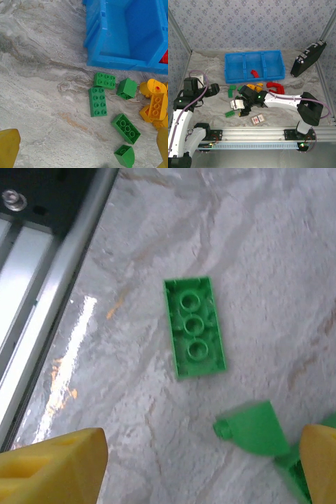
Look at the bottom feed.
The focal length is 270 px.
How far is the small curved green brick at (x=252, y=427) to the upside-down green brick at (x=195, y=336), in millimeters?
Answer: roughly 66 millimeters
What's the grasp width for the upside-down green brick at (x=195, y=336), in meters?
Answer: roughly 0.031 meters
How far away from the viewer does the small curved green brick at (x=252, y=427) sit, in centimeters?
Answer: roughly 15.6 centimeters
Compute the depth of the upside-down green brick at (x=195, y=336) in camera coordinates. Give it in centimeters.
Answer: roughly 17.8 centimeters
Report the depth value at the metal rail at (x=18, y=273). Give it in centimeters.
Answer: roughly 18.5 centimeters
